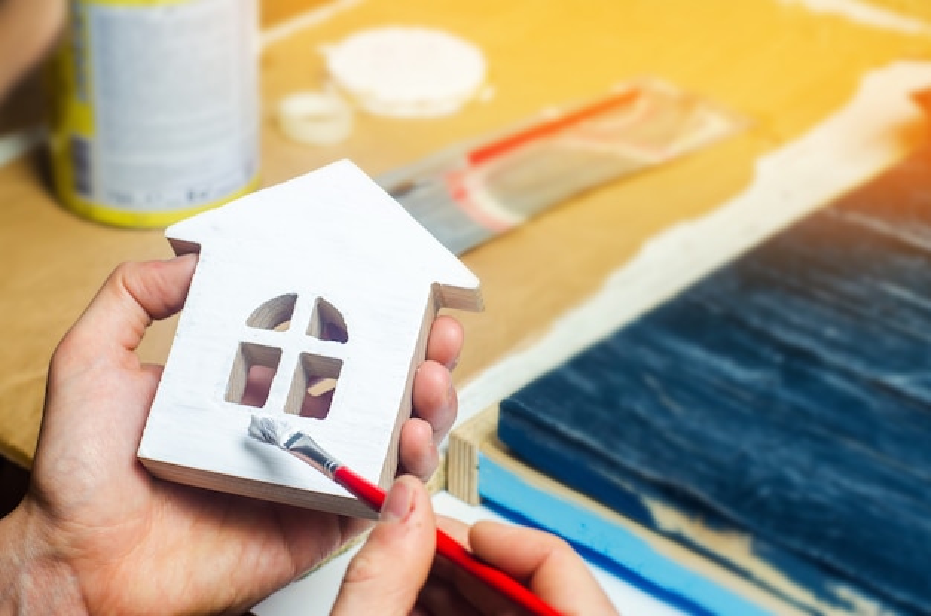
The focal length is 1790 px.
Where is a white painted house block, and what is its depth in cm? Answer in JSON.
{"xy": [302, 331], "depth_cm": 60.2}
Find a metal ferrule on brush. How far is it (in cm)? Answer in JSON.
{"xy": [311, 453], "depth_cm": 57.1}
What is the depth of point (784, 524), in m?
0.648
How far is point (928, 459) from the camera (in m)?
0.688
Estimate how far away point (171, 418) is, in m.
0.592
